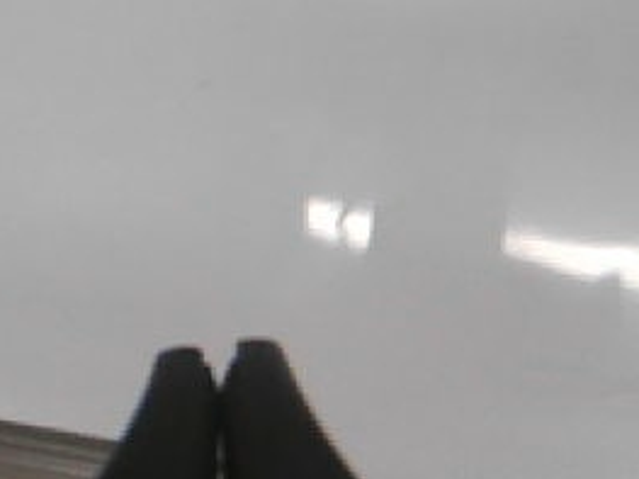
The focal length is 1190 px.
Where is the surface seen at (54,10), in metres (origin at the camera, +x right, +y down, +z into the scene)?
(-0.068, -0.059, 0.299)

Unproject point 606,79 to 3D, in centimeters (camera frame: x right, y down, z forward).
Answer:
(6.8, -3.8, 28.7)

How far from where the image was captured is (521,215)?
0.29 meters

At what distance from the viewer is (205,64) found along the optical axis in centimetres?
29.6

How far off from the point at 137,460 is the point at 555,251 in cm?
21.4

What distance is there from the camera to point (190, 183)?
0.30 meters

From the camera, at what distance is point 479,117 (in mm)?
291

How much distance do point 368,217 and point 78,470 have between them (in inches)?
3.86

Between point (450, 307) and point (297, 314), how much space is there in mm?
37

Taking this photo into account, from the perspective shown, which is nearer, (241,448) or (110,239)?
(241,448)

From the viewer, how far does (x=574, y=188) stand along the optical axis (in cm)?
29.0

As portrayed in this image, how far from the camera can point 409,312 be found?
297 millimetres

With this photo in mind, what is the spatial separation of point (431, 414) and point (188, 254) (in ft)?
0.23

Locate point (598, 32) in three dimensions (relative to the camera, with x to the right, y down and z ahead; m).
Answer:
(0.066, -0.049, 0.286)

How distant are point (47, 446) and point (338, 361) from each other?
0.08 metres

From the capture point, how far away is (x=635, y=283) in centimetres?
29.1

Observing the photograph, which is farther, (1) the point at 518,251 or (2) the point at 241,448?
(1) the point at 518,251

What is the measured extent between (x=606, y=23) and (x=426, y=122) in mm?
48

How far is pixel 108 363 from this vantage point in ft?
1.00

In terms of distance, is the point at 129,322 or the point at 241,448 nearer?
the point at 241,448

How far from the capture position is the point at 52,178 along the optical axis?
11.93 inches
